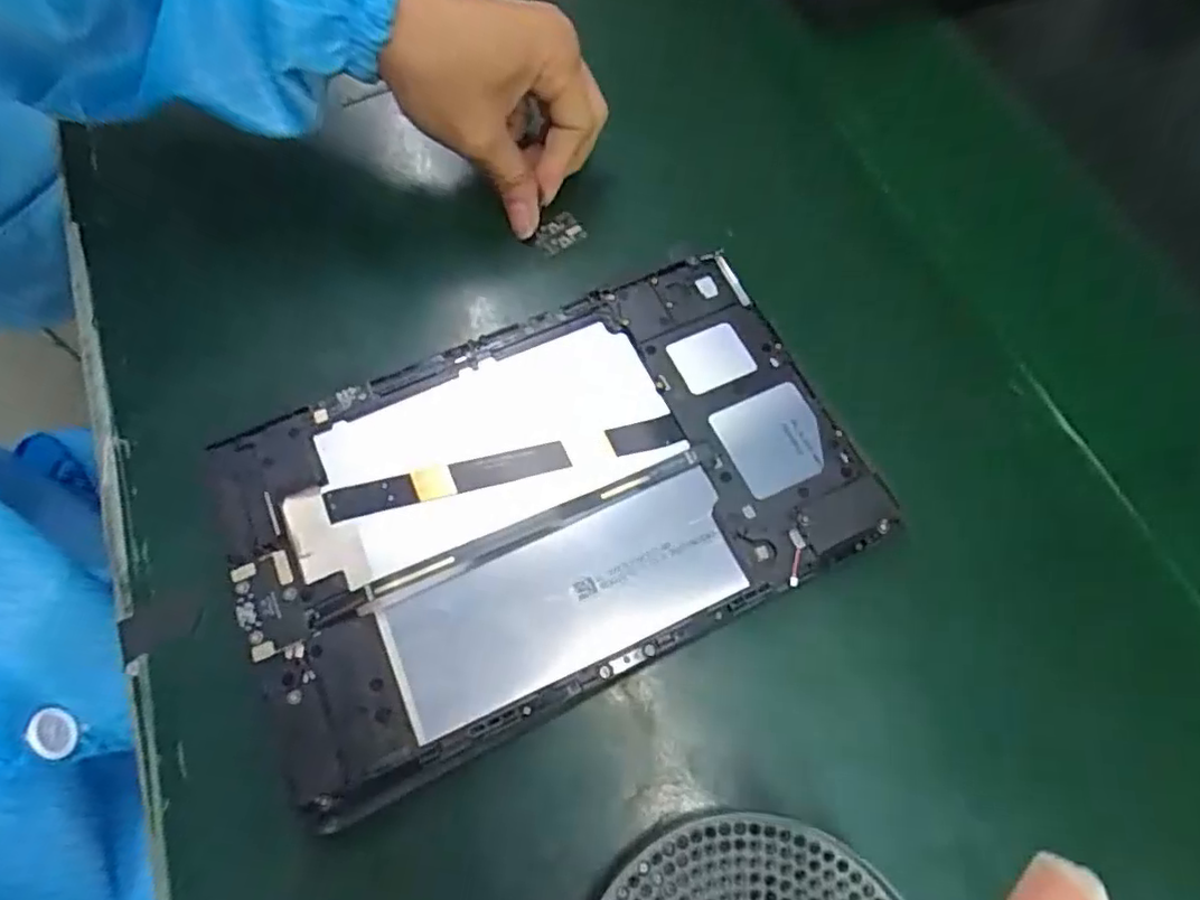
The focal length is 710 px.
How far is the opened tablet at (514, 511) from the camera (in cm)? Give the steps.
Opposite edges: (248, 657), (798, 364)
Real size ≈ 24.4 cm
Size in the image = √((798 − 248)² + (657 − 364)²) = 623 px
Depth = focal length × real size / size in the image = 710 × 24.4 / 623 = 27.8 cm
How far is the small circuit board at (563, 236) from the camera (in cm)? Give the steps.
Opposite edges: (535, 247), (579, 221)
Real size ≈ 2.5 cm
Size in the image = √((579 − 535)² + (247 − 221)²) = 51 px
Depth = focal length × real size / size in the image = 710 × 2.5 / 51 = 34.8 cm
